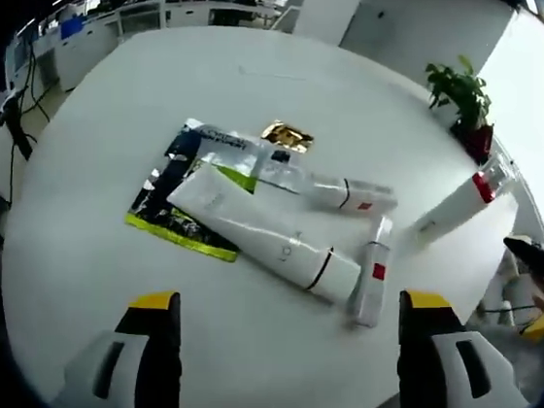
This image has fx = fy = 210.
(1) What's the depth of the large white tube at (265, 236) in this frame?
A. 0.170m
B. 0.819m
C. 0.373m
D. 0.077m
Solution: A.
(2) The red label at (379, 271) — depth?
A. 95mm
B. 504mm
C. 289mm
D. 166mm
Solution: D.
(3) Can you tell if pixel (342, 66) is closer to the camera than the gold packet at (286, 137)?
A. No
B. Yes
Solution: A.
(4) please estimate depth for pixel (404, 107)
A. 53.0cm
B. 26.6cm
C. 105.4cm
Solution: A.
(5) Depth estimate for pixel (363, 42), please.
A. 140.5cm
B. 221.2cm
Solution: B.
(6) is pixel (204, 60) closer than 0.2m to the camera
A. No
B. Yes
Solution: A.
